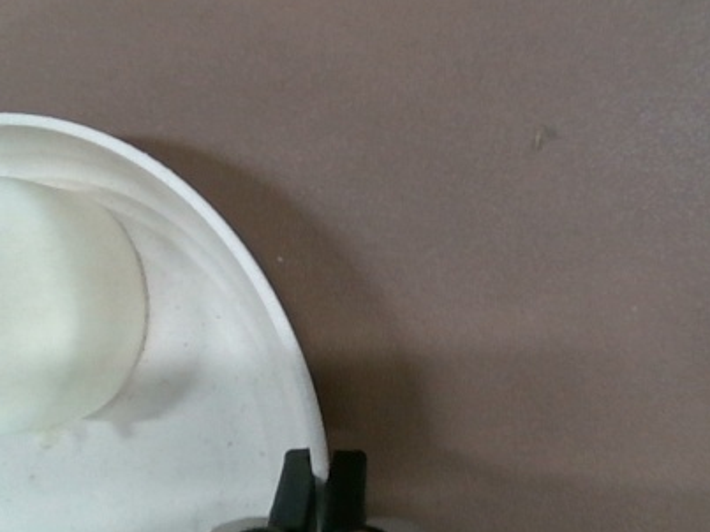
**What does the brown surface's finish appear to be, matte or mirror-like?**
Mostly matte

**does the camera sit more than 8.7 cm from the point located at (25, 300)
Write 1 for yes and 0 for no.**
1

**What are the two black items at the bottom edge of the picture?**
They appear to be the tips of the gripper's fingers.

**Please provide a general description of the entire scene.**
A white, round-rimmed plate or shallow dish rests on a plain brownish surface, with a smooth, pale, rounded object lying on it. The dish casts a soft shadow to its right, and two dark gripper fingertips are visible at the bottom edge. The rest of the surface is largely bare, apart from a few small specks.

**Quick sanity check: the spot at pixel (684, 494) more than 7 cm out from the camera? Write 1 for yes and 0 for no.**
1

